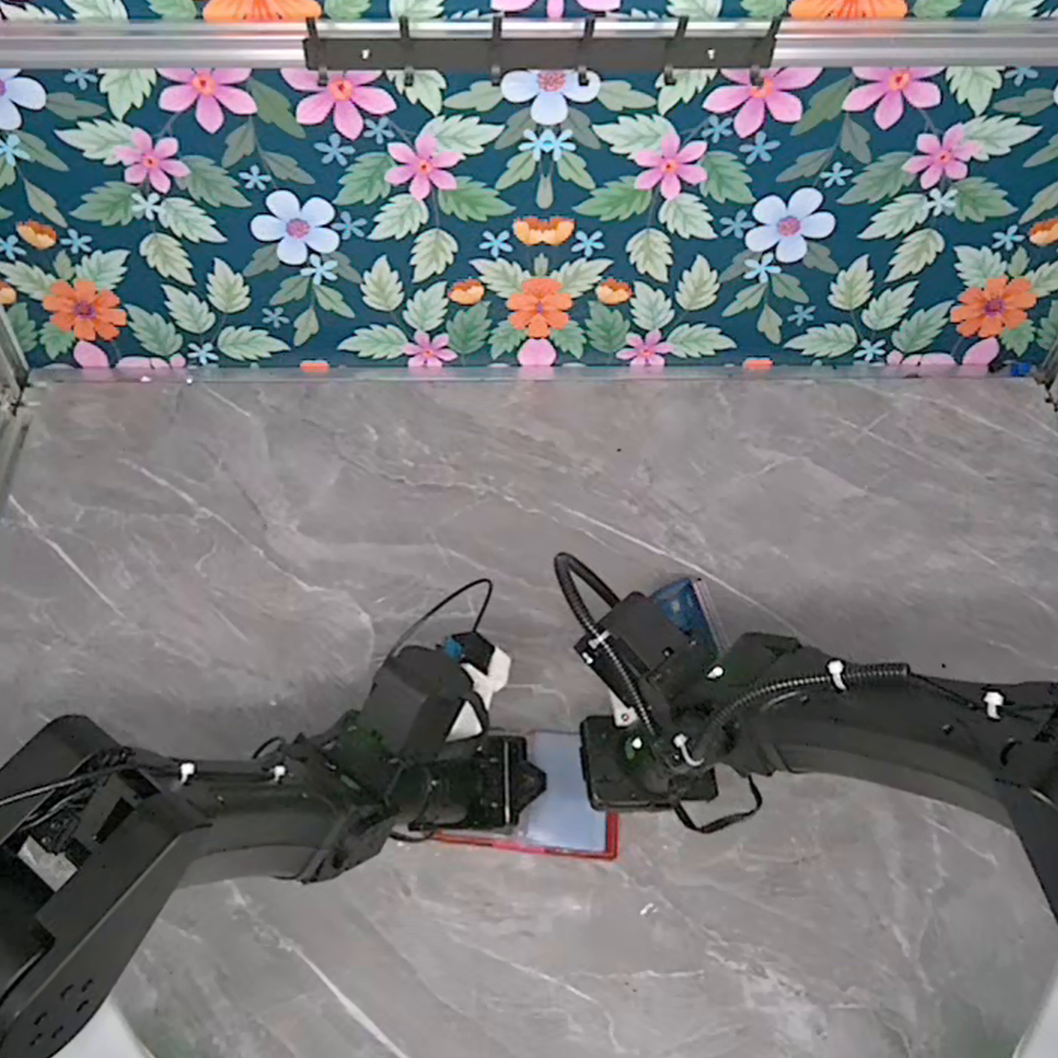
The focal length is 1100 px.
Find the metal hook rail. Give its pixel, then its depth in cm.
(498, 56), 94.4 cm
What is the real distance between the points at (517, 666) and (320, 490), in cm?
28.7
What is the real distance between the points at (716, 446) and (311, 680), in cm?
49.1
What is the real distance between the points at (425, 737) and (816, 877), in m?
0.372
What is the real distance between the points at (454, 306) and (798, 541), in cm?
43.8
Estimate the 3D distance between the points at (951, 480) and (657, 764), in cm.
55.0
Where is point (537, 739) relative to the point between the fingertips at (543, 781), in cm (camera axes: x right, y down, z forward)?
-0.3, -2.7, 3.3
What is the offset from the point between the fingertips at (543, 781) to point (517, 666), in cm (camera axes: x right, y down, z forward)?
-1.8, -7.7, 10.0
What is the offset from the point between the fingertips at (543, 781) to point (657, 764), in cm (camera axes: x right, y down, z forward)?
7.4, -4.7, -13.0
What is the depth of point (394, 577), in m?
1.066
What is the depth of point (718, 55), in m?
0.933
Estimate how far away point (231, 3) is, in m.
0.935
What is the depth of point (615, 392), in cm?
122.3
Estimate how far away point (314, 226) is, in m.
1.121
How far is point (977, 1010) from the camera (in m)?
0.824
